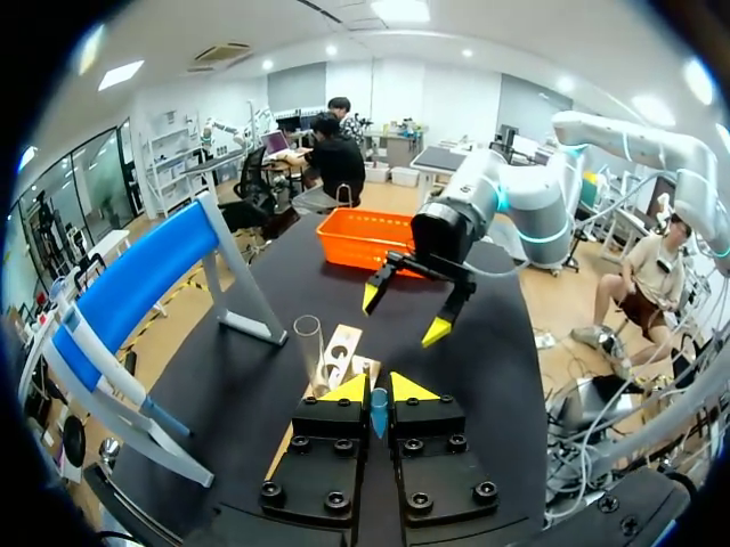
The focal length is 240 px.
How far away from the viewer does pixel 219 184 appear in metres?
3.85

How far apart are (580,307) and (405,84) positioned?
4.63 meters

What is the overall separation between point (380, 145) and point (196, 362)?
4130 mm

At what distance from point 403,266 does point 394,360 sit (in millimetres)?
159

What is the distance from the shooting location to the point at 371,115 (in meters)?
3.99

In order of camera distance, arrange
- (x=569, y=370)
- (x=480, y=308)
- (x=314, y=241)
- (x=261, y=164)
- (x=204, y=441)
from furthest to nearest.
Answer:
(x=261, y=164) → (x=569, y=370) → (x=314, y=241) → (x=480, y=308) → (x=204, y=441)

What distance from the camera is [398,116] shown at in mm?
3894

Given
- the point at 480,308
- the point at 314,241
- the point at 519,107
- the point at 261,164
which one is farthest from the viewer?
the point at 519,107

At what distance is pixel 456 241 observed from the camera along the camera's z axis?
276 mm

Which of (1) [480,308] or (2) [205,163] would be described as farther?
(2) [205,163]

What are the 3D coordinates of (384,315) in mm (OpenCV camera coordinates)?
(15, 58, 467)

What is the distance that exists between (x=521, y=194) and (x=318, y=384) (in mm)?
363

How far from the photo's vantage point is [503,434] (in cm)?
28.1

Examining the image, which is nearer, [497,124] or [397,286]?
[397,286]

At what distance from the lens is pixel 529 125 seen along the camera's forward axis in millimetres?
3297

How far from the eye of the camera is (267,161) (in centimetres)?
170.0

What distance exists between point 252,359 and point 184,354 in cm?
16.4

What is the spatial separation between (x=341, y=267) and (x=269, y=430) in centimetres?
39.6

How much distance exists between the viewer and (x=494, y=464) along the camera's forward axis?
24.5cm

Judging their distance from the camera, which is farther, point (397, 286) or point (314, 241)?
point (314, 241)

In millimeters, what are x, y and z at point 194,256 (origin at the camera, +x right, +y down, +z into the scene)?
(-226, -35, 236)

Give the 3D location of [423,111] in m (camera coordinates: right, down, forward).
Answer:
(0.895, -3.366, 3.729)

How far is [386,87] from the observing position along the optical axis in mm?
3539
